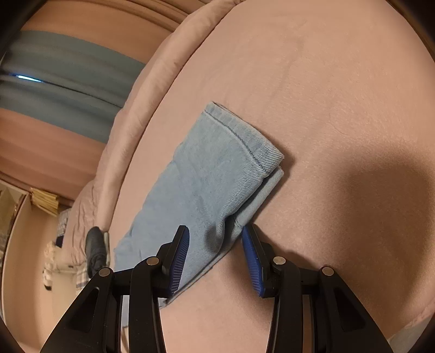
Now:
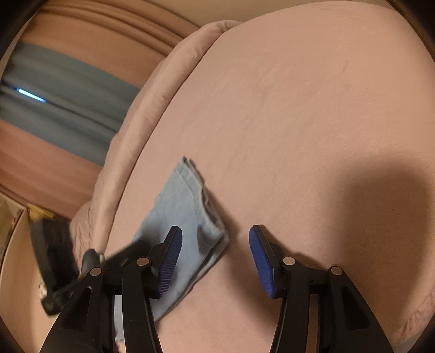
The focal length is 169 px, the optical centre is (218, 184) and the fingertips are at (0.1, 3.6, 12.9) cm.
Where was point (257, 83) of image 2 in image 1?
[290, 34]
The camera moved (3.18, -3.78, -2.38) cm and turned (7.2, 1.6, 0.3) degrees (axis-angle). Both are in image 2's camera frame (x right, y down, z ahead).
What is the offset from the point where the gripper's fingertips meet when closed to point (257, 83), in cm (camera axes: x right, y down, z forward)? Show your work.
Match in image 1: (290, 34)
Lens distortion: too large to triangulate
Estimated depth ≈ 17.0 cm
Right of the camera ≈ 4.7 cm
Down from the camera ≈ -12.0 cm
Offset = (right, down, depth) − fingertips = (4.7, -12.0, 17.0) − (0.1, 3.6, 12.9) = (4.6, -15.6, 4.1) cm
Between the fingers? no
